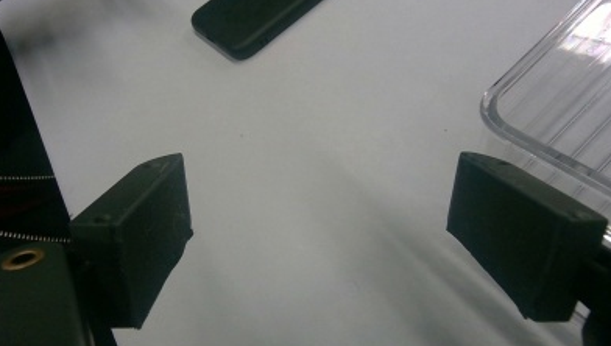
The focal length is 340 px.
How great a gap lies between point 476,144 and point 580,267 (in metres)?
0.100

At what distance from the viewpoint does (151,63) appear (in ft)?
0.878

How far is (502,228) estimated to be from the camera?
8.1cm

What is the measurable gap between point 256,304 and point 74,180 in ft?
0.537

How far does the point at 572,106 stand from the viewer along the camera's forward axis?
0.155 metres

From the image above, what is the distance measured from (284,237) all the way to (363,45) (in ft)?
0.427

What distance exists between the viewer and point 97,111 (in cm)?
25.5

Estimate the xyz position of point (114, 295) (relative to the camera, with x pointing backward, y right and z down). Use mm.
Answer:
(-67, -39, 25)

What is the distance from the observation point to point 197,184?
192mm

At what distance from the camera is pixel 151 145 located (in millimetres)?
219

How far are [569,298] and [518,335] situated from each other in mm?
60

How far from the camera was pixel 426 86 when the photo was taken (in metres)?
0.184

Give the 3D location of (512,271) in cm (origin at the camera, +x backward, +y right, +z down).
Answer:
(-7.9, 4.8, 2.3)

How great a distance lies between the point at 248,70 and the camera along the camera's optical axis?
23.1 cm

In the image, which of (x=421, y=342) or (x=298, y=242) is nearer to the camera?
(x=421, y=342)

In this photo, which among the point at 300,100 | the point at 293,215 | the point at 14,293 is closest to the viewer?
the point at 14,293

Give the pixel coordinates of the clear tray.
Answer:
(582, 92)

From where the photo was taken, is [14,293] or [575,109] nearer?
[14,293]
